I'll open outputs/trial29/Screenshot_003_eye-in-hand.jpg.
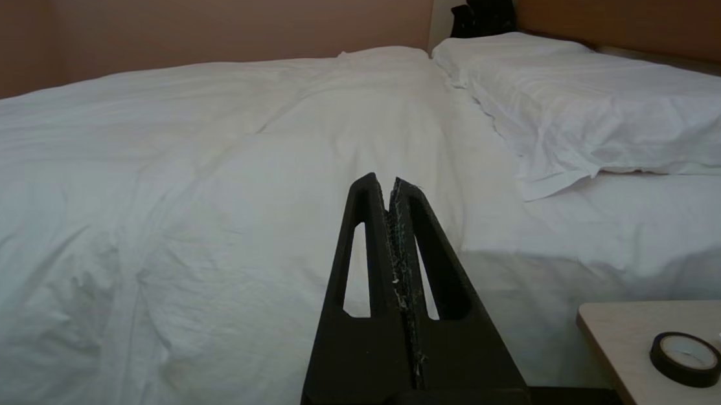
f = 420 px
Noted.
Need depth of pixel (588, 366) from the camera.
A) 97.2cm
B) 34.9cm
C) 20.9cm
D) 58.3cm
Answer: D
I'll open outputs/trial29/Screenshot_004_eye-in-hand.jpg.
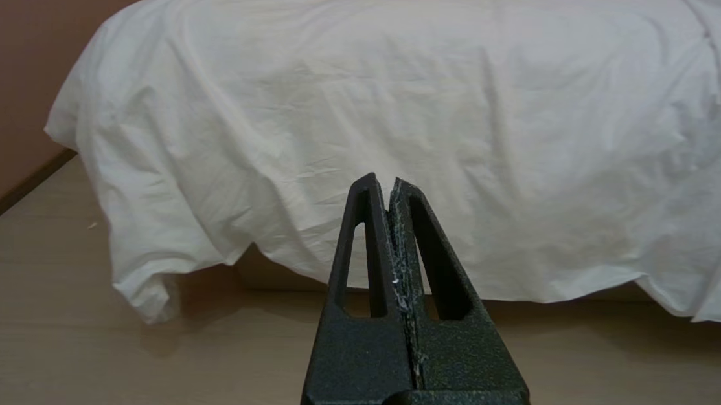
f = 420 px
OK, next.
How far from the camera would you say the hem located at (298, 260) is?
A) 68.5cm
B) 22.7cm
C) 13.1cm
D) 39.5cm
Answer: A
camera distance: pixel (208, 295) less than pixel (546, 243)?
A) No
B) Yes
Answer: A
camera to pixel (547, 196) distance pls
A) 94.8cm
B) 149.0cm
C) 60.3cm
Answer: C
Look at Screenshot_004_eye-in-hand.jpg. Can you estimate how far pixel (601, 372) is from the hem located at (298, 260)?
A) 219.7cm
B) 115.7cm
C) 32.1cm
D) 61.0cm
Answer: D
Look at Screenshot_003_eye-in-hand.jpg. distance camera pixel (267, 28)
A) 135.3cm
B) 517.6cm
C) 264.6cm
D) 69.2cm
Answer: C
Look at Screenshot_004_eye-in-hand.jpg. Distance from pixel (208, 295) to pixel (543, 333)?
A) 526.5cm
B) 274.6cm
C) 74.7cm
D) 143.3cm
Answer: C
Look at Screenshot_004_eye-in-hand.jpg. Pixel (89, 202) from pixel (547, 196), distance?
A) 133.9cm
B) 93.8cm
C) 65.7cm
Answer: A
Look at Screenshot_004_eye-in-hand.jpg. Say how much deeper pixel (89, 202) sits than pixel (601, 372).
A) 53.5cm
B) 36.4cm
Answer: A
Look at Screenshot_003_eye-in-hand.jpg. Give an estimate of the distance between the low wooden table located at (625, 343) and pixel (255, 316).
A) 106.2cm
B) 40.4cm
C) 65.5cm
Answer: B
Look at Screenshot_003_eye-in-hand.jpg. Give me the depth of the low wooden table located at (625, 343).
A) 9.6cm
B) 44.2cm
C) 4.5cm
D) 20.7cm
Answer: B
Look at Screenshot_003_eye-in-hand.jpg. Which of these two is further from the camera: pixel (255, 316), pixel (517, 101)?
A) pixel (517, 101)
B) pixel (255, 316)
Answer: A
